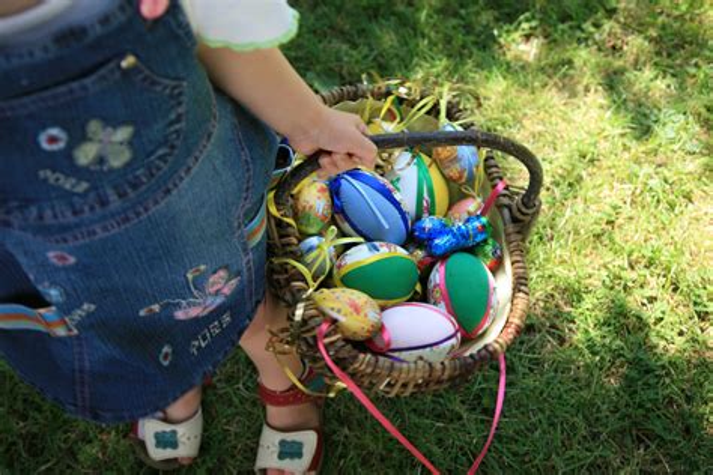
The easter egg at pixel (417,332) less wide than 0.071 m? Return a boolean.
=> True
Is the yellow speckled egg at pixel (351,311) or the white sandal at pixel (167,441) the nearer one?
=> yellow speckled egg
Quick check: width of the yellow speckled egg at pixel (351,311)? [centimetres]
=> 3.7
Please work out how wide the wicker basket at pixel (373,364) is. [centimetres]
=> 25.9
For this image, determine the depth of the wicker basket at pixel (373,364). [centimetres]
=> 95.9
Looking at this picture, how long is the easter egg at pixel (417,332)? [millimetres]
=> 81
